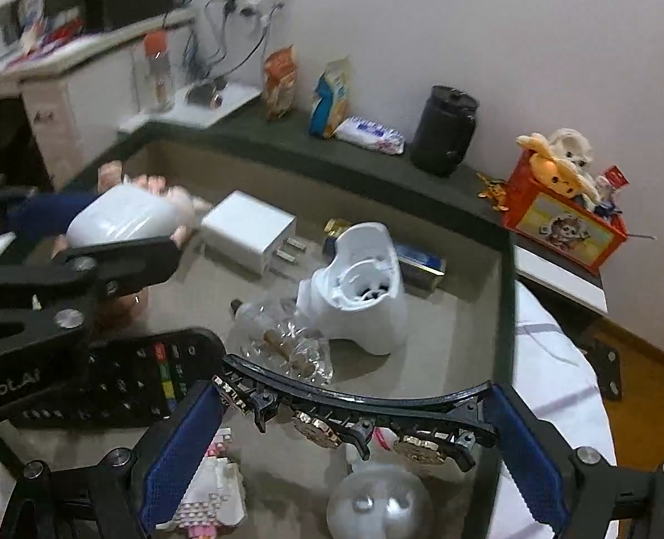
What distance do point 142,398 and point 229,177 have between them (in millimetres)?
162

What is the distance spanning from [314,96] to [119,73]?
585 mm

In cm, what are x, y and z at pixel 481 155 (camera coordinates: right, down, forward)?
(44.1, -34.6, 92.2)

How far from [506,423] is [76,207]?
180mm

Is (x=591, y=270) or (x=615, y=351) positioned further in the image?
(x=615, y=351)

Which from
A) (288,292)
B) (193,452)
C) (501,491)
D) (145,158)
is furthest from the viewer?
(145,158)

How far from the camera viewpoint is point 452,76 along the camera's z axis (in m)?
0.796

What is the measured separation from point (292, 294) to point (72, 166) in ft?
3.350

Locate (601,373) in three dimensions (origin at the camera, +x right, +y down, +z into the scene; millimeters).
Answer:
(1046, 388, 994)

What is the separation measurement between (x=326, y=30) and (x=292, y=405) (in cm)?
103.0

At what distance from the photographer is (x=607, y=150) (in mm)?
716

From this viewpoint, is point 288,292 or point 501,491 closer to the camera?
point 501,491

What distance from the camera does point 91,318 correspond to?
0.229ft

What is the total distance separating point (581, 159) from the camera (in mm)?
597

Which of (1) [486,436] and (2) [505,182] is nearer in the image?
(1) [486,436]

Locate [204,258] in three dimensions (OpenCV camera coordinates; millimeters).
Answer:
(-83, -8, 214)

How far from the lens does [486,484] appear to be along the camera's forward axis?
4.08 inches

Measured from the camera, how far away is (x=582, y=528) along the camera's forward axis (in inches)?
1.45

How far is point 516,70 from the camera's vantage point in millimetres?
706

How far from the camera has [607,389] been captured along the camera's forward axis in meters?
0.950

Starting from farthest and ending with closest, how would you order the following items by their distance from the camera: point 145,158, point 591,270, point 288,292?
point 591,270, point 145,158, point 288,292

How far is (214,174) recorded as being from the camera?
0.788 feet

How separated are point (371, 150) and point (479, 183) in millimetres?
325
